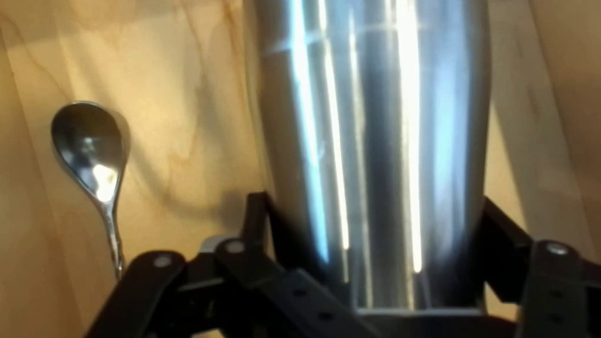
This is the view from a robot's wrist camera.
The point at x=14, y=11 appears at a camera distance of 17.9 cm.
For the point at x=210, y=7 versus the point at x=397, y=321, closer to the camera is the point at x=397, y=321.
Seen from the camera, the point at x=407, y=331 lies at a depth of 9.1 cm.
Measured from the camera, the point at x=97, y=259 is 18.2 cm away.
